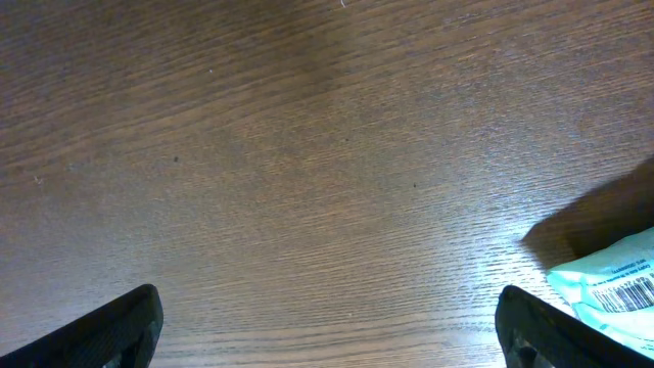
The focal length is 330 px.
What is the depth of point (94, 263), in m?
0.23
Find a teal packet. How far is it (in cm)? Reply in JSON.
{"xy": [603, 282], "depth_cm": 15.7}
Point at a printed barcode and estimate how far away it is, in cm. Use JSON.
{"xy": [629, 296], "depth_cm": 15.2}
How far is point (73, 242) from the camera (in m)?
0.23
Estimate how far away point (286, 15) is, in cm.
16.9
